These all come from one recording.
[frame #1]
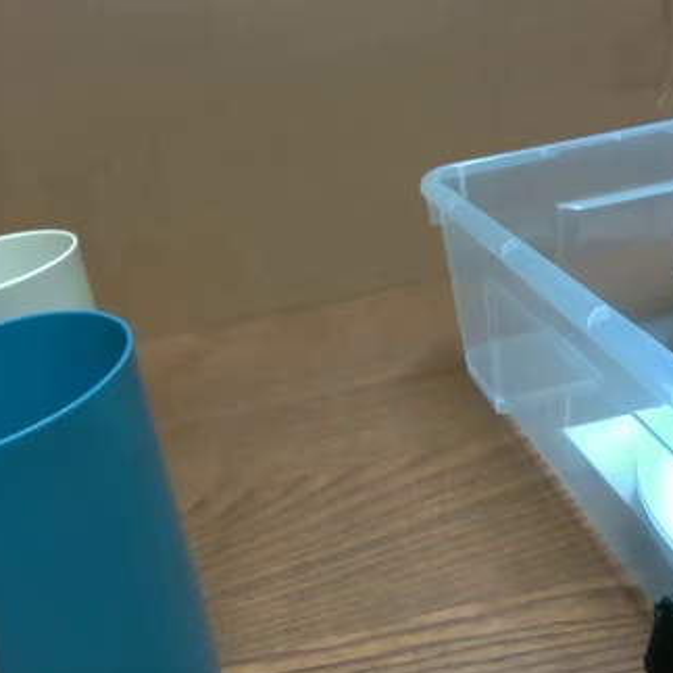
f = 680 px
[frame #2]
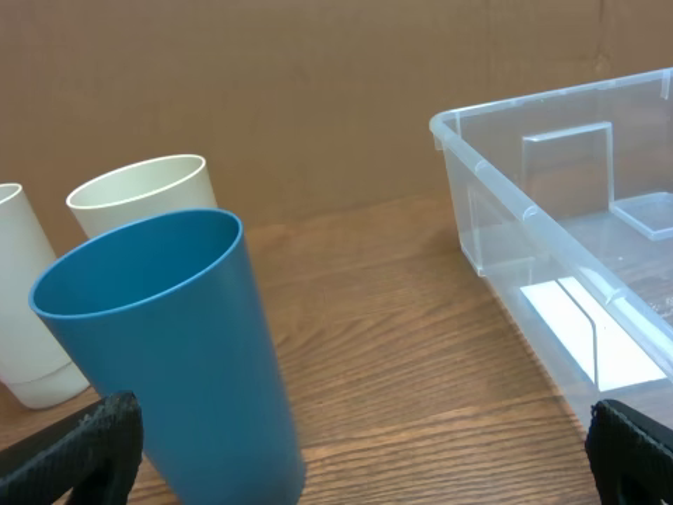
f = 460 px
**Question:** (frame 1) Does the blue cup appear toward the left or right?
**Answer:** left

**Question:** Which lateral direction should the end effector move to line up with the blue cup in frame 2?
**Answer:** left

